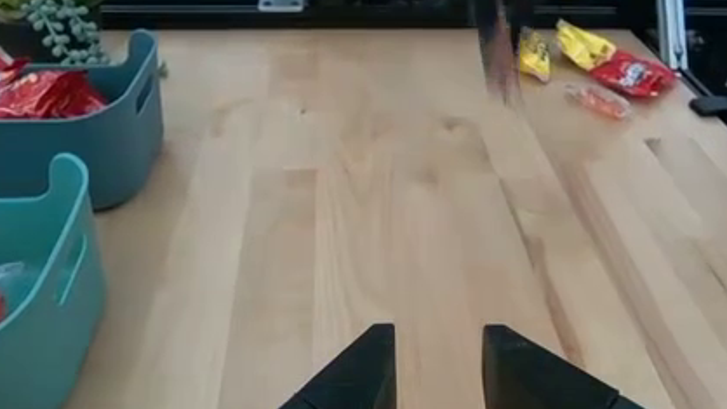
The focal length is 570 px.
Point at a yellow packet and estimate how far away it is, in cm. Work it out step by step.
Pixel: (586, 47)
Edge pixels: (557, 35), (605, 59)
Size in the image = sqrt((605 - 557)^2 + (59 - 35)^2) = 54 px
True size: about 5.7 cm
Distance = focal length * true size / size in the image = 570 * 5.7 / 54 = 60.2 cm
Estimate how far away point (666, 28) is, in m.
0.621
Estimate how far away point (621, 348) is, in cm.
31.9
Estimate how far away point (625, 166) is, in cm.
45.8
